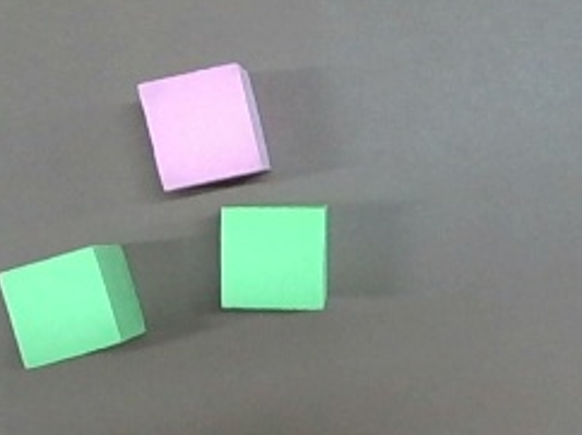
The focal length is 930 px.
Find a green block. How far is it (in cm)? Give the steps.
Location: (70, 304)
Endpoints: (13, 322), (133, 286)
Apparent size = √((133 − 13)² + (322 − 286)²) = 125 px
True size ≈ 7.3 cm
Depth = focal length × true size / apparent size = 930 × 7.3 / 125 = 54.3 cm
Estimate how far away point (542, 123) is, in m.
0.59
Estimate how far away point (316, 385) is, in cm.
60.8
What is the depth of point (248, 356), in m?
0.61
